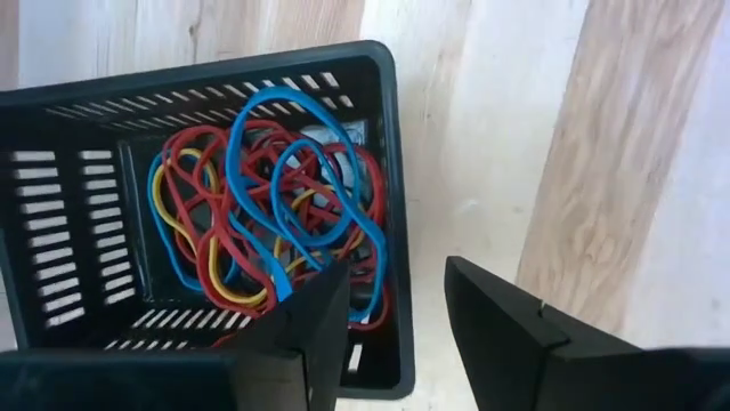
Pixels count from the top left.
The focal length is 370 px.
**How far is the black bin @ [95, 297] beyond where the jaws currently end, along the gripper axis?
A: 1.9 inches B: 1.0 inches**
A

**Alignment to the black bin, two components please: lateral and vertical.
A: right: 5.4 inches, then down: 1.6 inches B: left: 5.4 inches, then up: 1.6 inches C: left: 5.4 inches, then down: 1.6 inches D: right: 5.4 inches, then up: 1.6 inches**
C

